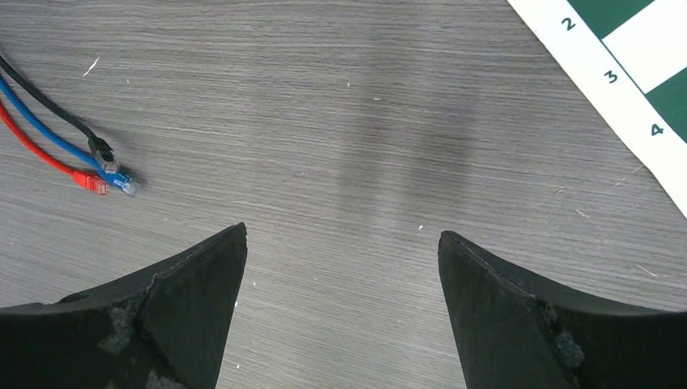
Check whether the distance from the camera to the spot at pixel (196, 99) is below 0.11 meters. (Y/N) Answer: N
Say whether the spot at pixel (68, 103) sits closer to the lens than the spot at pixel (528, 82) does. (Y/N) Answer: N
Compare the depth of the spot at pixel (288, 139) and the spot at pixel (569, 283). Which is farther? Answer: The spot at pixel (288, 139)
